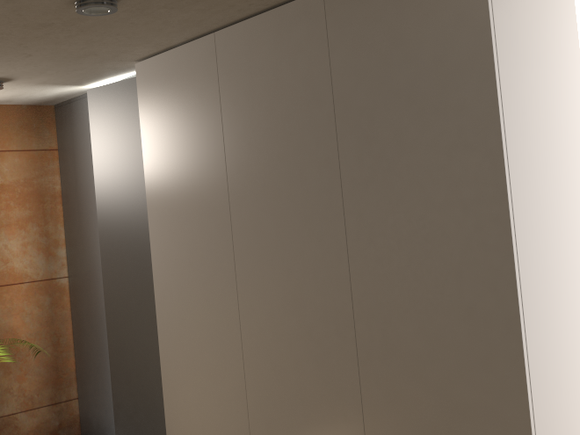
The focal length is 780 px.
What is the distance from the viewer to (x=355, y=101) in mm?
3226

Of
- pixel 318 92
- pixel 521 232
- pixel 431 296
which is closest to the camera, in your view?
pixel 521 232

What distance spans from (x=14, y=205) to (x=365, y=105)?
339cm

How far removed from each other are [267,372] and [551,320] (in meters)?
1.46

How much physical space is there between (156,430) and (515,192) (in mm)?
3063

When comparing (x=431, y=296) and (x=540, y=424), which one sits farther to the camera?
(x=431, y=296)

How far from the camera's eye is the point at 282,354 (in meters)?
3.71

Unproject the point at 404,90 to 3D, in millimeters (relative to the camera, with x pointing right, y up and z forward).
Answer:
(446, 493, 3030)

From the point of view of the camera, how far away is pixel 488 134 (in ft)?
9.08

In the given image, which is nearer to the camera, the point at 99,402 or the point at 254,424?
the point at 254,424

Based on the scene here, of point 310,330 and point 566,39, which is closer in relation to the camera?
point 566,39

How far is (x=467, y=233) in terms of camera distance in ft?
9.40

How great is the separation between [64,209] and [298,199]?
2893 mm

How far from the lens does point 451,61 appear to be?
2.86 meters

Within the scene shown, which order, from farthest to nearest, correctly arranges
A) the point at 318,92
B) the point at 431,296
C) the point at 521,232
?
the point at 318,92 → the point at 431,296 → the point at 521,232

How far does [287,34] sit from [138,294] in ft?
7.17

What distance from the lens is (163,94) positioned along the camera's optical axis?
14.2 feet

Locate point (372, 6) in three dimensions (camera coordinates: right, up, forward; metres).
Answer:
(0.33, 0.85, 3.12)

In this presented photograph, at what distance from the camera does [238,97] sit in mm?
3807

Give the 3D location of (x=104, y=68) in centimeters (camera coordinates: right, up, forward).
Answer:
(-113, 90, 466)

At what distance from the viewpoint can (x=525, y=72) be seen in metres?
2.85

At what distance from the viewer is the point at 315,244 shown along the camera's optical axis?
3.48m

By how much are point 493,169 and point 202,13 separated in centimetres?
159
